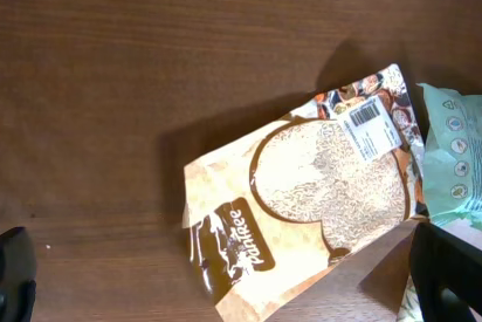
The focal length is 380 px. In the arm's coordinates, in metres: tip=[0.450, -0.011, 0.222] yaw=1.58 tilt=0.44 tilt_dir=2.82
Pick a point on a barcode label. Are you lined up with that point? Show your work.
Barcode label: pixel (367, 111)
Going straight down, the gripper lands at: (181, 141)
Gap right in the image ~ 0.161 m
Gap up in the image ~ 0.027 m
Image right, in the arm's axes = (cos(yaw), sin(yaw)) = (cos(1.58), sin(1.58)) = (-0.009, 1.000)
Image up, in the arm's axes = (-sin(yaw), cos(yaw)) = (-1.000, -0.009)
Move = gap right * image right + gap up * image up = 0.161 * (-0.009, 1.000) + 0.027 * (-1.000, -0.009) = (-0.028, 0.161) m
Goal = tip + move = (0.450, -0.011) + (-0.028, 0.161) = (0.422, 0.150) m
Length of the move = sqrt((-0.028)**2 + 0.161**2) = 0.163 m
Lined up (within 0.02 m)? 0.163 >= 0.02, so no
